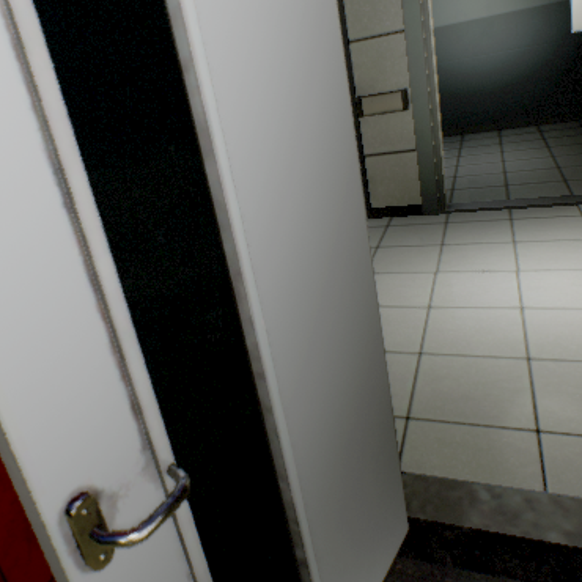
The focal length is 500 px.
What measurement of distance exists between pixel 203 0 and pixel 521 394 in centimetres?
213

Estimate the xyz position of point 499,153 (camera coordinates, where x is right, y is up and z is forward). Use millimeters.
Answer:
(2569, 1732, 6211)

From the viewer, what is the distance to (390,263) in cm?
381

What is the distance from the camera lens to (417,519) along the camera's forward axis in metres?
1.85

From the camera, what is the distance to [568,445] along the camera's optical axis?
6.67ft

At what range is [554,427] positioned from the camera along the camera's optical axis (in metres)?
2.13

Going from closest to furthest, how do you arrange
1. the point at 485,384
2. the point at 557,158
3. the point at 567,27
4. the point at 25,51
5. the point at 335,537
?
1. the point at 25,51
2. the point at 335,537
3. the point at 485,384
4. the point at 557,158
5. the point at 567,27

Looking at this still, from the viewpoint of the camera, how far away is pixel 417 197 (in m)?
4.61

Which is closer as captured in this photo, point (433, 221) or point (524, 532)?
point (524, 532)

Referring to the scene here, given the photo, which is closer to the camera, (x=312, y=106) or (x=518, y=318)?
(x=312, y=106)

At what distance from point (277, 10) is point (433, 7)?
7.30 meters

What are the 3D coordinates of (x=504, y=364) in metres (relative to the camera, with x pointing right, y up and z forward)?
(1.02, -0.33, 2.53)

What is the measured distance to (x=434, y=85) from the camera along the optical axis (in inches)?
162

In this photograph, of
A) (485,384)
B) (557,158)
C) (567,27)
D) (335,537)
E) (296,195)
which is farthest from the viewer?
(567,27)

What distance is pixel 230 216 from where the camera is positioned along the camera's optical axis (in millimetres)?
895

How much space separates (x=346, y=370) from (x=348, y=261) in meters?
0.28

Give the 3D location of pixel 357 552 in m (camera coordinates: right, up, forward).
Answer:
(0.18, -0.72, 1.51)

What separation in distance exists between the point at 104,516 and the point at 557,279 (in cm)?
309

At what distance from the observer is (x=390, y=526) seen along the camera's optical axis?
1.68 m

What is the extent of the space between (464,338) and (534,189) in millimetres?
2682

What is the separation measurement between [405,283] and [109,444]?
2.91 metres

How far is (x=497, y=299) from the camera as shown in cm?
308

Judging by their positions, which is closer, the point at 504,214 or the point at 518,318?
the point at 518,318
